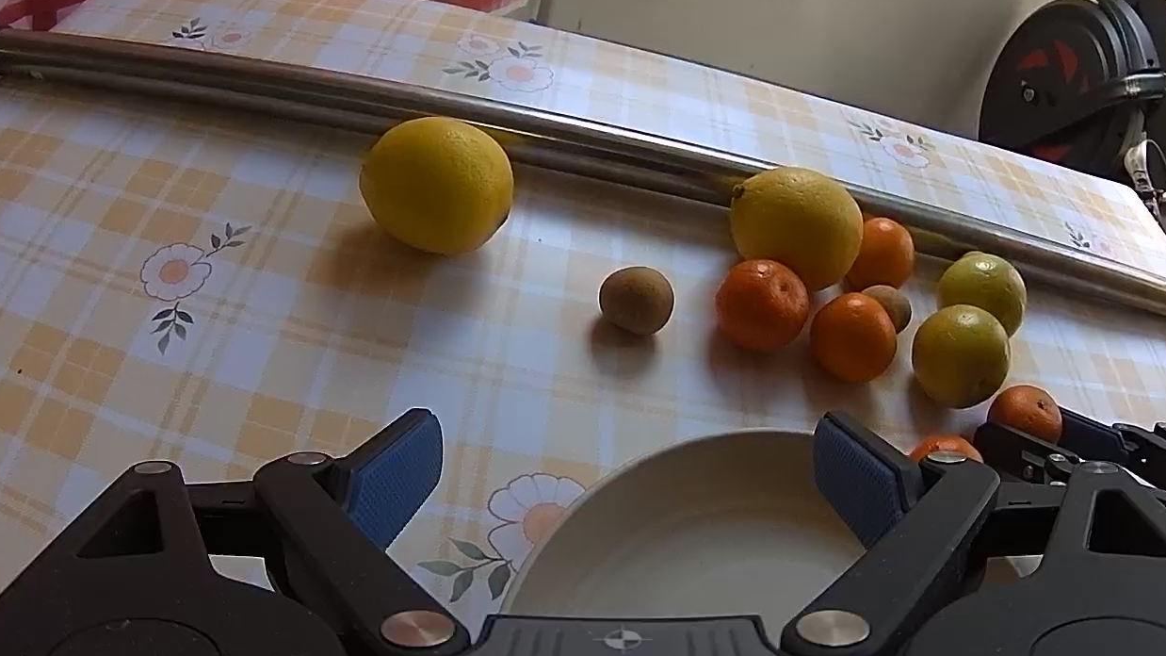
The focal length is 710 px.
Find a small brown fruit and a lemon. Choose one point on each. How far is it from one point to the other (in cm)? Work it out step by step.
Small brown fruit: at (635, 300), depth: about 27.2 cm
Lemon: at (436, 181), depth: about 25.5 cm
Gap in the image plane: about 8.6 cm
Depth gap = 27.2 - 25.5 = 1.7 cm
Total distance = sqrt(gap in the image plane^2 + depth gap^2) = sqrt(8.6^2 + 1.7^2) = 8.8 cm
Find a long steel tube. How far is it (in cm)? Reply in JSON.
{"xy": [284, 91], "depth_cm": 30.6}
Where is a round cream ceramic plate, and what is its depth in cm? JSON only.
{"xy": [719, 525], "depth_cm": 22.3}
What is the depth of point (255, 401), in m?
0.22
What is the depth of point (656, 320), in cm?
27.5
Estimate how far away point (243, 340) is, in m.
0.23
